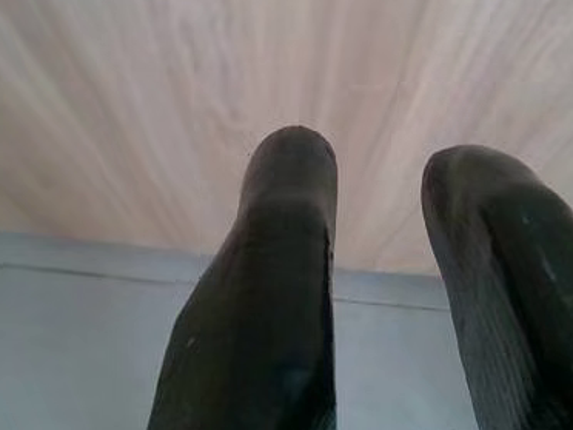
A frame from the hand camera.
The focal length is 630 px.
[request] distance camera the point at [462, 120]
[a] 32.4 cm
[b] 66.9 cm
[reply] a
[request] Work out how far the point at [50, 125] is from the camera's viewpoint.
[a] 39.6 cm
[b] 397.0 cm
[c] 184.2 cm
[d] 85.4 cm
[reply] a
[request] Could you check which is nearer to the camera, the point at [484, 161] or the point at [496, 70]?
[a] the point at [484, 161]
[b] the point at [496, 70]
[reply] a
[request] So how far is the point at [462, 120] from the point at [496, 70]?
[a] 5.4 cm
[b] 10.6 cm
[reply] a
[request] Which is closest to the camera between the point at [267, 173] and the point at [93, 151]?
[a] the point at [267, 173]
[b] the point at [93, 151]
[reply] a
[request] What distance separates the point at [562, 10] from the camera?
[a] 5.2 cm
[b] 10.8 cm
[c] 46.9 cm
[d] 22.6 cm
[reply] d
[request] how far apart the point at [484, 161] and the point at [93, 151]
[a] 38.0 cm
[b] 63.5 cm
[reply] a
